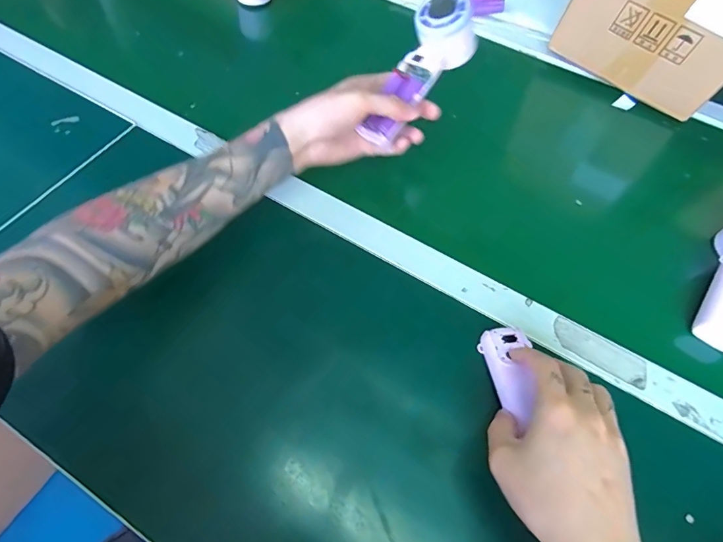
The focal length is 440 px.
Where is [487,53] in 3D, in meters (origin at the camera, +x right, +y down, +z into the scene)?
(0.195, -0.341, 0.673)

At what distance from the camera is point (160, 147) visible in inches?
21.16

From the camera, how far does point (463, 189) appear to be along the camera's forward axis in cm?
92.0

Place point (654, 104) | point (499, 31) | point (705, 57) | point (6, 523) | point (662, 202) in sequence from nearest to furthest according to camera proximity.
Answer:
point (705, 57) → point (654, 104) → point (499, 31) → point (662, 202) → point (6, 523)

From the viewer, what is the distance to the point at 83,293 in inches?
12.53

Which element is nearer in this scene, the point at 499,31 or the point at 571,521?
the point at 571,521

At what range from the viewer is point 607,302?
86.7 centimetres

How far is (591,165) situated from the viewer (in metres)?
0.702

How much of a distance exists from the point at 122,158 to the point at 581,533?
1.830 feet

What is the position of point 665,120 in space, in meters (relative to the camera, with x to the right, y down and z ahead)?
(0.416, -0.208, 0.606)

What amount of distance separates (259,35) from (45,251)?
1.851 ft

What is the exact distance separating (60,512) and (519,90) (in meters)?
1.232

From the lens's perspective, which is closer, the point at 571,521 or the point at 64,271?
the point at 571,521

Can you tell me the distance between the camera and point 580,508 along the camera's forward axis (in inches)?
10.72

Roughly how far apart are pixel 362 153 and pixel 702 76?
1.438ft

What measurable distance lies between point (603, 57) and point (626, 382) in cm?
43.6

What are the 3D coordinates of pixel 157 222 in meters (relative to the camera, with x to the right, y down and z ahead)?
(-0.163, -0.040, 0.344)

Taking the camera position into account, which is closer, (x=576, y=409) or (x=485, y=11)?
(x=576, y=409)

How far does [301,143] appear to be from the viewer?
0.409m

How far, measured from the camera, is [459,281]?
448 millimetres

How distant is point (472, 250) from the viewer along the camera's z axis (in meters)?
0.991

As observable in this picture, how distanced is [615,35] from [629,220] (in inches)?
13.72

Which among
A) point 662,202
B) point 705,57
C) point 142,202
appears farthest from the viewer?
point 662,202
